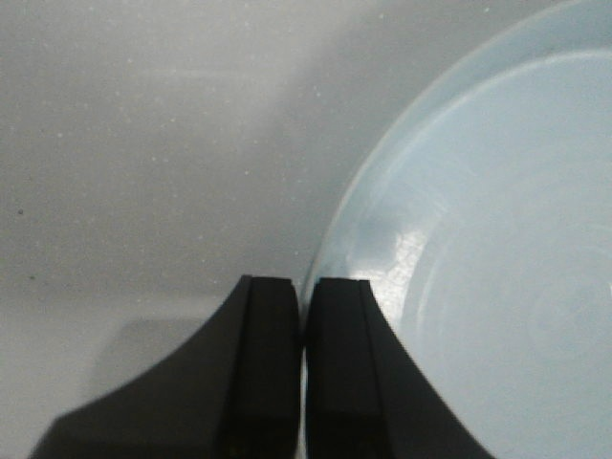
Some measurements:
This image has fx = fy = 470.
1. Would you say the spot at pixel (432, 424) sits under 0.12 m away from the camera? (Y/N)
Y
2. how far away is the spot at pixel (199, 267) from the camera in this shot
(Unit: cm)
~13.0 cm
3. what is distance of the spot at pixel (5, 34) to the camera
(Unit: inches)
~4.4 in
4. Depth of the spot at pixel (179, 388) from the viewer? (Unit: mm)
~71 mm
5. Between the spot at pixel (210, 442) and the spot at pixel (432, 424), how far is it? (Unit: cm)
~3.2 cm
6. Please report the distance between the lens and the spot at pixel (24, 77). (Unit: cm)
~11.4 cm
